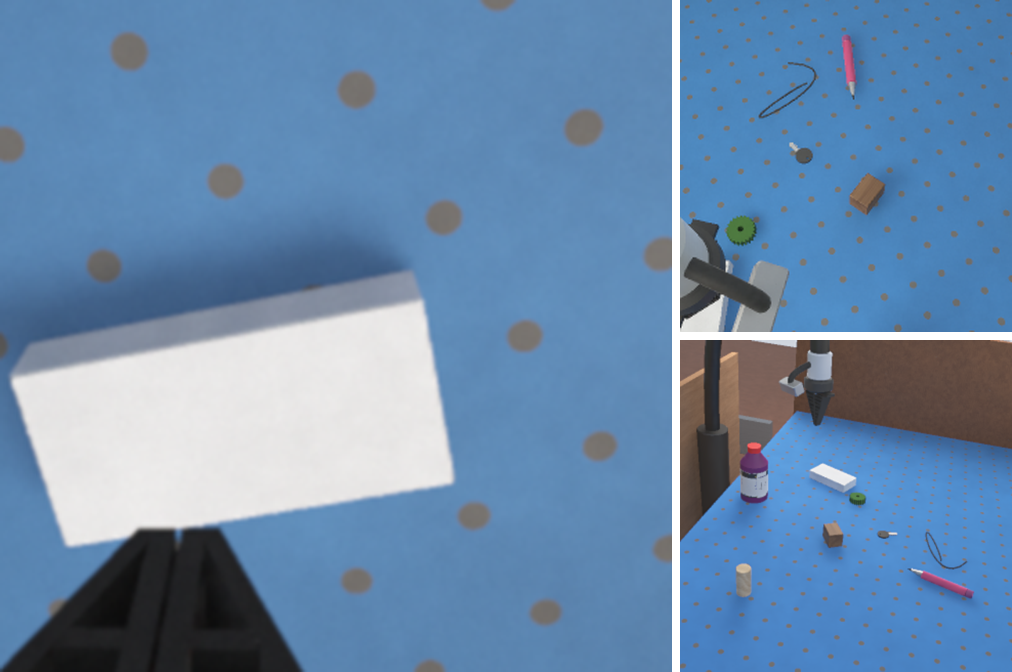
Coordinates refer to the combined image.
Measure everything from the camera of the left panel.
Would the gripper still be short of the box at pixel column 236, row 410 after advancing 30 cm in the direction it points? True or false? False
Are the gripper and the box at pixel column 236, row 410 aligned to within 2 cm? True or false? False
